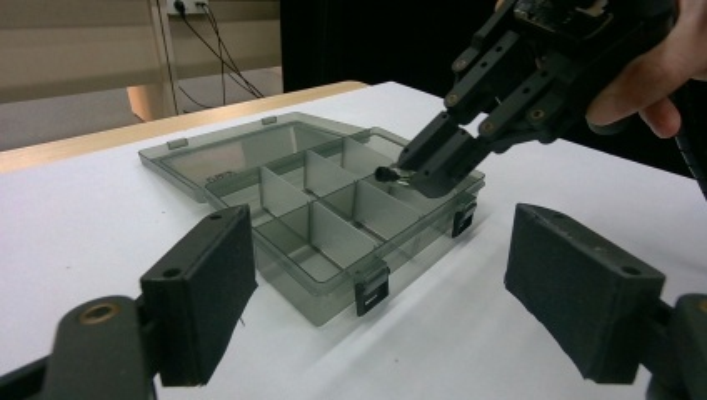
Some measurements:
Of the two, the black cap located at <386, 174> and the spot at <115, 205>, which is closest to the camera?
The black cap located at <386, 174> is closest.

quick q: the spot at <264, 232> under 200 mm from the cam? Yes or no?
no

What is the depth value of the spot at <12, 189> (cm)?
Its depth is about 30.1 cm.

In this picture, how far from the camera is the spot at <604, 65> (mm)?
Roughly 148 mm from the viewpoint.

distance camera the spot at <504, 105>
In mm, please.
That's 170 mm.

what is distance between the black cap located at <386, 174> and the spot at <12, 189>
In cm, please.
Roughly 32.3 cm in a straight line.

